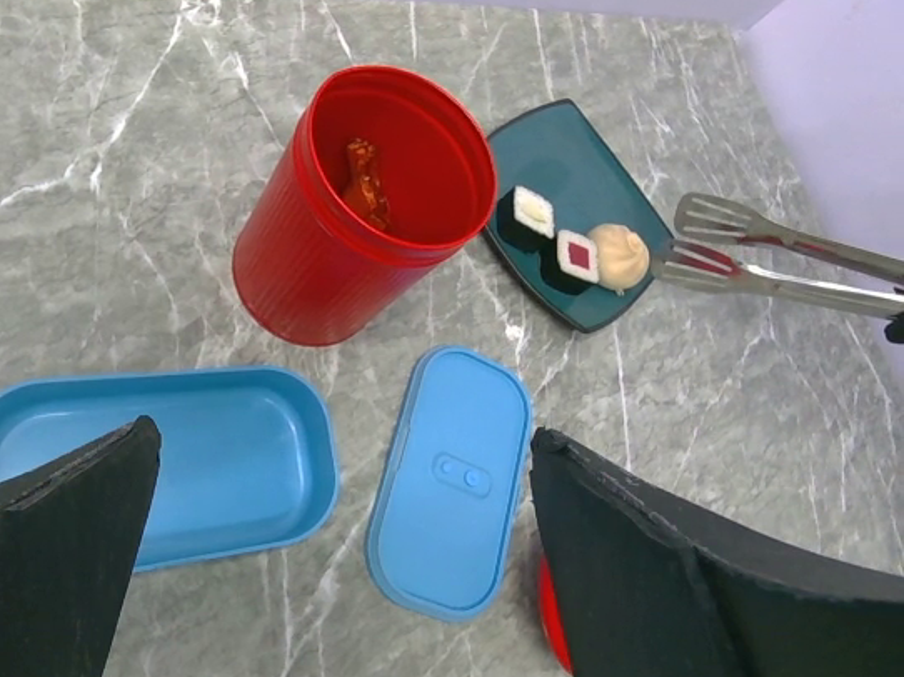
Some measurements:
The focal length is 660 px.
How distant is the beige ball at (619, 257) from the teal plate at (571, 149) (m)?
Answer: About 0.121 metres
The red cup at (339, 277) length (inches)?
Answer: About 7.1 inches
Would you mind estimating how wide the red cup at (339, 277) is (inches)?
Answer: About 4.0 inches
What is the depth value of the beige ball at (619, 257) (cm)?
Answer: About 53.4 centimetres
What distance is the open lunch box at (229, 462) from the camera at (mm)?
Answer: About 393 millimetres
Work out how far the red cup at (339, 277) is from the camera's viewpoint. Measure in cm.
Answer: About 34.6 centimetres
